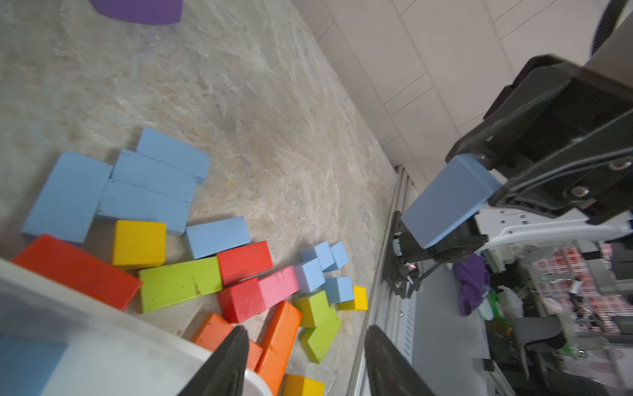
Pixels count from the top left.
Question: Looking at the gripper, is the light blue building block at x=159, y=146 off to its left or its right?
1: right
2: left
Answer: 2

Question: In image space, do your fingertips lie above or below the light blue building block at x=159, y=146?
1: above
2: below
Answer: 2

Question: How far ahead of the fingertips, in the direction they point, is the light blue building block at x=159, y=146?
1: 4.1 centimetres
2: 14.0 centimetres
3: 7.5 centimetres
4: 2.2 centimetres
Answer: 2

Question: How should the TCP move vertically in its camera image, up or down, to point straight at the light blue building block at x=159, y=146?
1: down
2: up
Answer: 2

